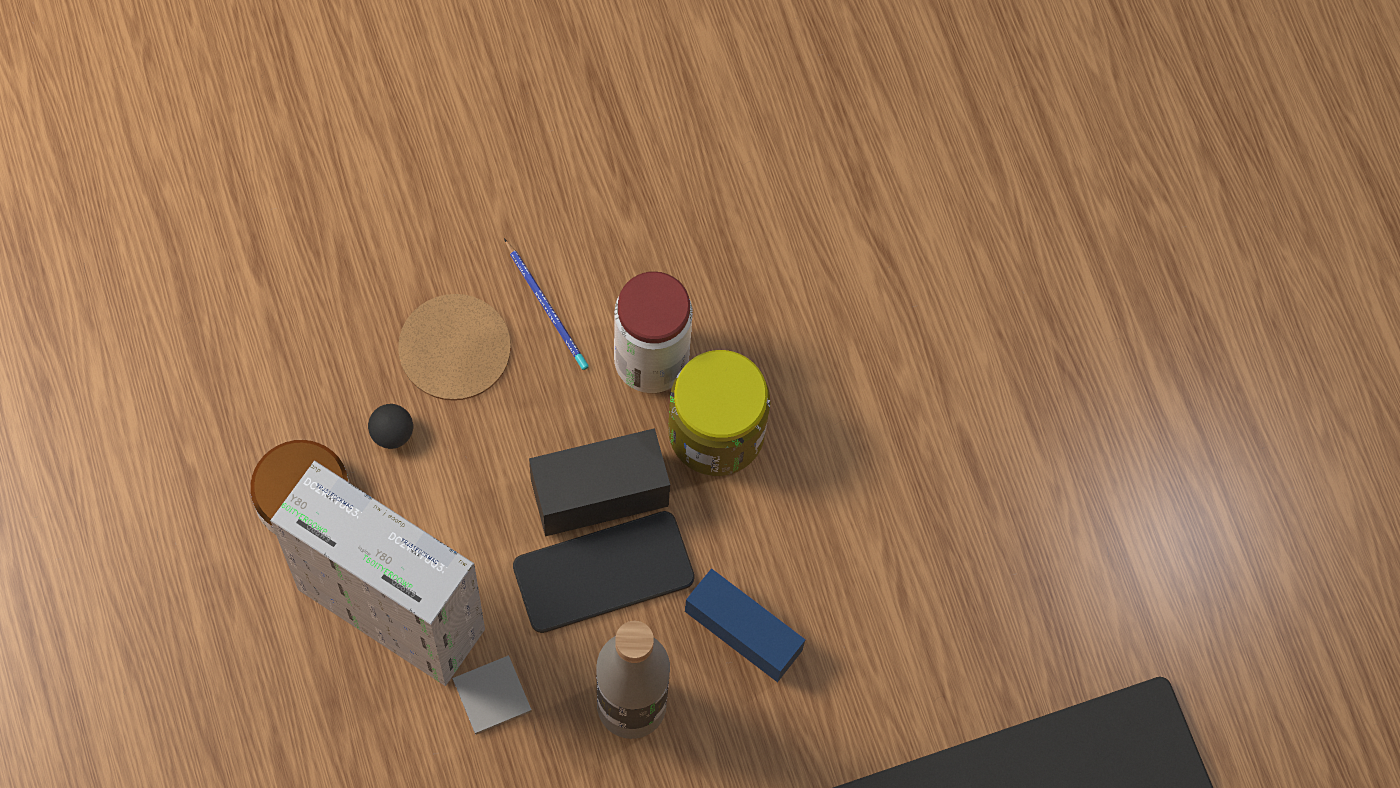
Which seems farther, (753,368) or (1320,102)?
(1320,102)

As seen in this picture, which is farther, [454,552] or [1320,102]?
[1320,102]

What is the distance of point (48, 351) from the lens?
8.145 feet

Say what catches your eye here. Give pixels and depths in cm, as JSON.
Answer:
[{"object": "tile", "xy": [492, 695], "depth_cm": 238.6}, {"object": "box", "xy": [380, 572], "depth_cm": 220.4}]

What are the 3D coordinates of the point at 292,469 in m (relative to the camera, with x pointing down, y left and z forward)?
(0.066, 0.355, 2.417)

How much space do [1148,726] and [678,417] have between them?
1.589 ft

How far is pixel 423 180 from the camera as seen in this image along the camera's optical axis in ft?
8.362

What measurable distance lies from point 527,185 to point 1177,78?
0.618 metres

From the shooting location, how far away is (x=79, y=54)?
2.579 meters

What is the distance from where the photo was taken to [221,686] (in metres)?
2.388

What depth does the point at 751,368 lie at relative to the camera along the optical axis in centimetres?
238.6

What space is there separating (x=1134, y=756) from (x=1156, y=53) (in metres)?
0.676

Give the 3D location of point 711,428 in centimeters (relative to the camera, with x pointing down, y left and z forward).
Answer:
(2.9, -1.0, 236.7)

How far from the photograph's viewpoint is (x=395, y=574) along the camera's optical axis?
220.4 centimetres

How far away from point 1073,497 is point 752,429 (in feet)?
1.006

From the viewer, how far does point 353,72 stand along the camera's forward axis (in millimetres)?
2582

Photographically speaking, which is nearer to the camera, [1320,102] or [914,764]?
[914,764]

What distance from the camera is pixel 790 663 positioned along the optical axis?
2.396 metres
